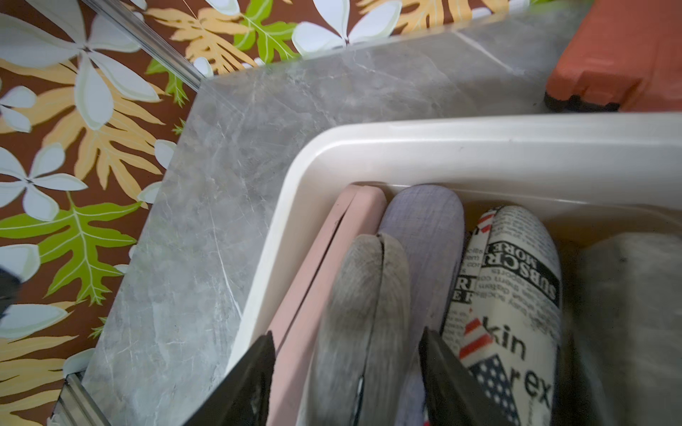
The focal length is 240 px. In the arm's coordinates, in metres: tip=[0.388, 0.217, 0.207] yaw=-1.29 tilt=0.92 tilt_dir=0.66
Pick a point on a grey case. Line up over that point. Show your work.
Grey case: pixel (362, 295)
Spot straight below the gripper: (344, 347)
Error right in the image: about 0.009 m
Error up in the image: about 0.019 m
Image right, in the arm's axes = (cos(yaw), sin(yaw)) = (cos(-1.29), sin(-1.29)) = (0.277, -0.961)
Image up, in the arm's axes = (-sin(yaw), cos(yaw)) = (0.961, 0.277)
Move = error right * image right + error up * image up = 0.009 * (0.277, -0.961) + 0.019 * (0.961, 0.277) = (0.021, -0.003) m
Goal = tip + move = (0.388, 0.217) + (0.021, -0.003) = (0.409, 0.214) m
Distance to move = sqrt(0.021^2 + (-0.003)^2) = 0.021 m
Lined up before moving (within 0.02 m)? 0.021 >= 0.02, so no
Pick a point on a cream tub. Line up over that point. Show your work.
Cream tub: pixel (480, 147)
Spot straight below the gripper: (344, 347)
Error right in the image: about 0.065 m
Error up in the image: about 0.085 m
Image right, in the arm's axes = (cos(yaw), sin(yaw)) = (cos(-1.29), sin(-1.29)) = (0.277, -0.961)
Image up, in the arm's axes = (-sin(yaw), cos(yaw)) = (0.961, 0.277)
Move = error right * image right + error up * image up = 0.065 * (0.277, -0.961) + 0.085 * (0.961, 0.277) = (0.100, -0.039) m
Goal = tip + move = (0.388, 0.217) + (0.100, -0.039) = (0.488, 0.178) m
Distance to move = sqrt(0.100^2 + (-0.039)^2) = 0.107 m
Lined up before moving (within 0.02 m)? 0.107 >= 0.02, so no
